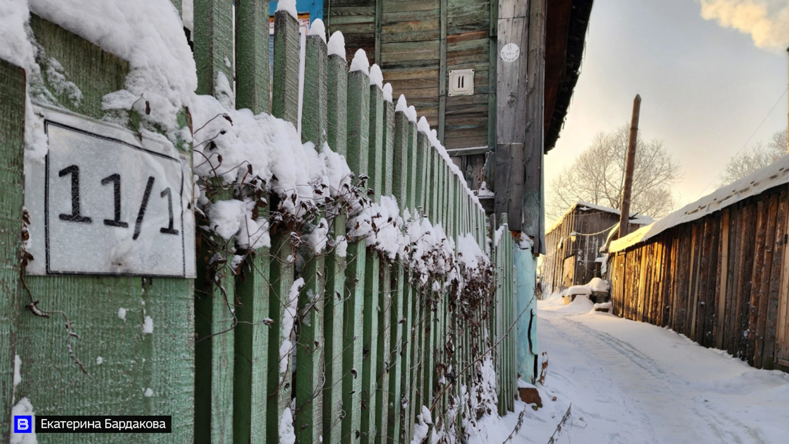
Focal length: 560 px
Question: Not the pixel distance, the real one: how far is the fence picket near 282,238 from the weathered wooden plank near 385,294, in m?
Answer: 0.38 m.

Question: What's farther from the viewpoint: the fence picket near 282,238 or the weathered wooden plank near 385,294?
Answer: The weathered wooden plank.

